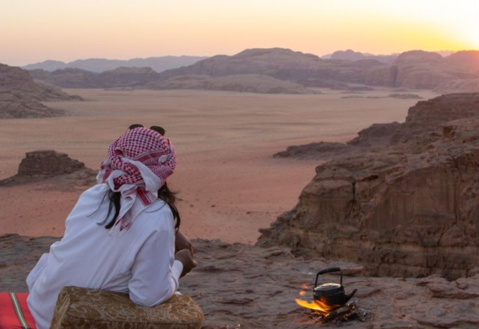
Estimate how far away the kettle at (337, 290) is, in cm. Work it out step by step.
Endpoints: (313, 289), (357, 289)
Physical size ~ 27.7 cm
Size in pixels = 357 - 313 = 44 px
Focal length ~ 680 px
Distance from the camera = focal length * physical size / size in pixels = 680 * 27.7 / 44 = 428.1 cm
